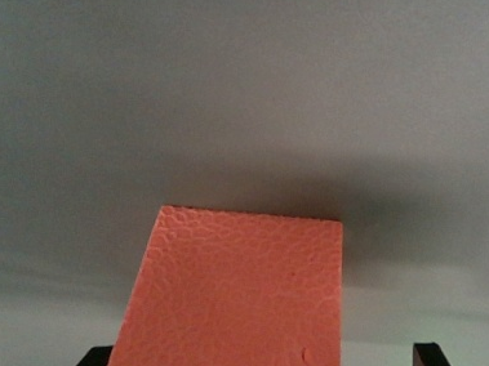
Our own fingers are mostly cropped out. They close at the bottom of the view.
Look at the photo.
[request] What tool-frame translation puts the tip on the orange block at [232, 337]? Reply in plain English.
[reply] Looks like 0.7 centimeters to the left, 2.0 centimeters up and 3.0 centimeters back.
